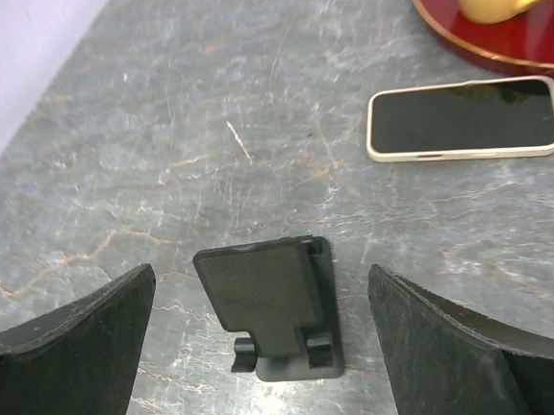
<question>How far in front of the end effector tip, along its axis, is the small black phone stand at (270, 290)?</question>
<answer>3.5 centimeters</answer>
<question>How far does the camera sit from the yellow cup at (484, 7)?</question>
<answer>35.0 centimeters</answer>
<question>L/R offset to the small black phone stand at (270, 290) from the tips?</question>
<answer>0.5 centimeters to the right</answer>
<question>lateral offset of the yellow cup at (484, 7) from the gripper fingers?</question>
<answer>21.0 centimeters to the right</answer>
